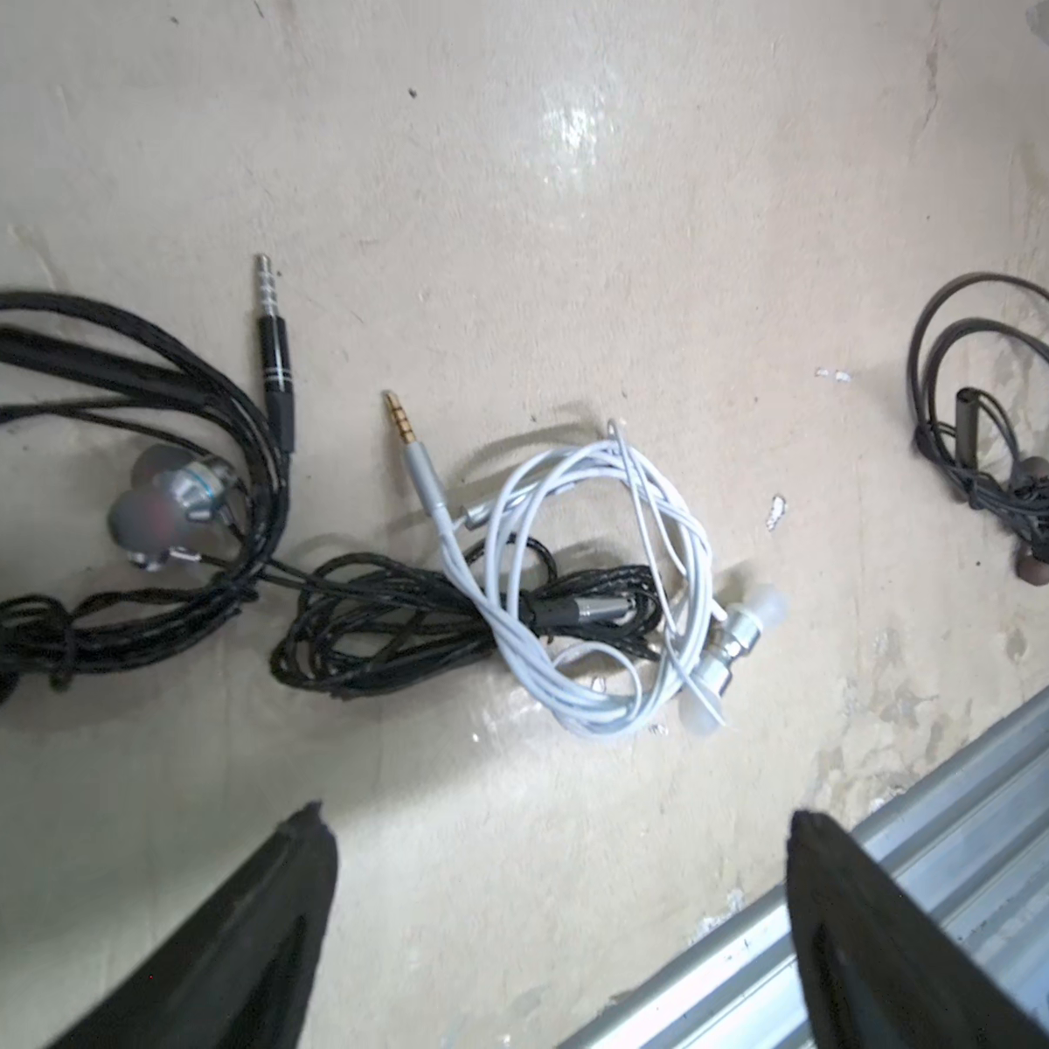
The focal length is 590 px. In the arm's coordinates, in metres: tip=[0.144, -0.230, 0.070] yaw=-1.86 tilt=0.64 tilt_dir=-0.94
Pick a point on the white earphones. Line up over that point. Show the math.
White earphones: pixel (514, 644)
Spot straight below the gripper: (472, 729)
Error right in the picture: about 0.005 m
Error up in the picture: about 0.023 m
Picture right, in the arm's axes = (cos(yaw), sin(yaw)) = (cos(-1.86), sin(-1.86)) = (-0.285, -0.958)
Picture up, in the arm's axes = (-sin(yaw), cos(yaw)) = (0.958, -0.285)
Move = error right * picture right + error up * picture up = 0.005 * (-0.285, -0.958) + 0.023 * (0.958, -0.285) = (0.021, -0.011) m
New position = tip + move = (0.144, -0.230) + (0.021, -0.011) = (0.165, -0.241) m
Distance to move = sqrt(0.021^2 + (-0.011)^2) = 0.024 m
Already lined up (within 0.02 m)? 0.024 >= 0.02, so no
